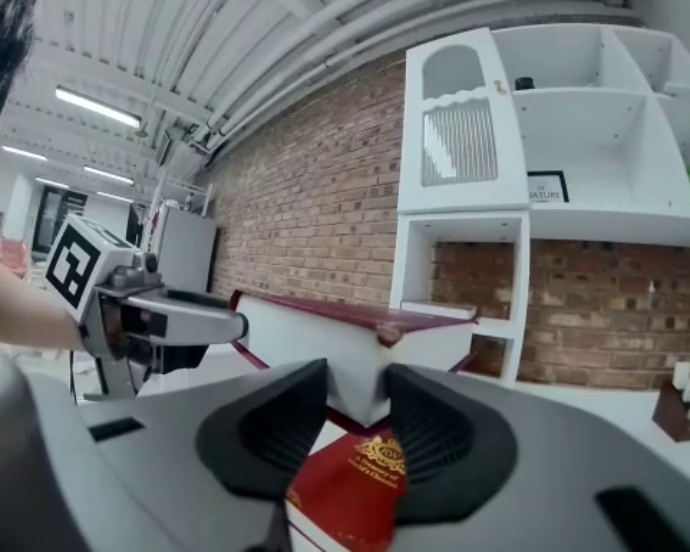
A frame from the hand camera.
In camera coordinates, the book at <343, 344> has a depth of 4.4 in.
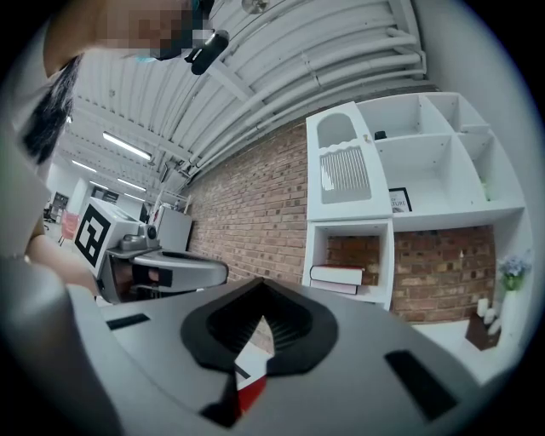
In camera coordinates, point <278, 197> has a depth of 40.9 in.
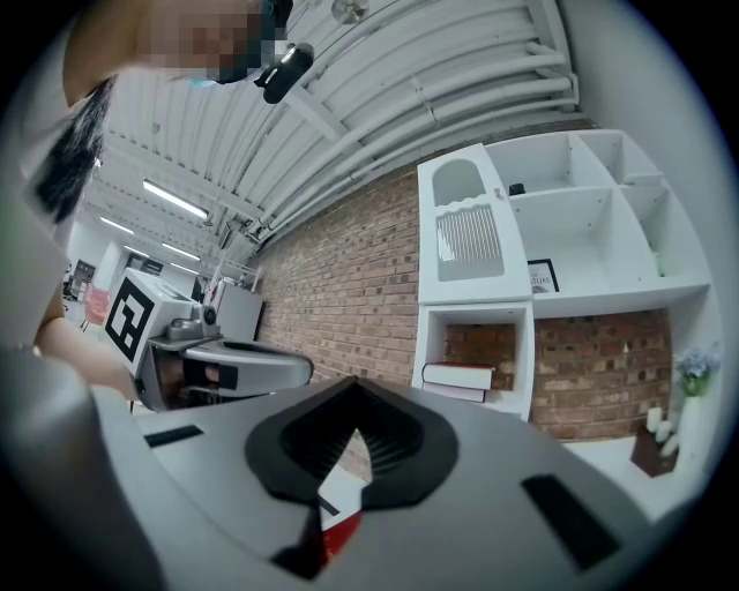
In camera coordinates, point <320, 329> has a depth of 48.7 in.
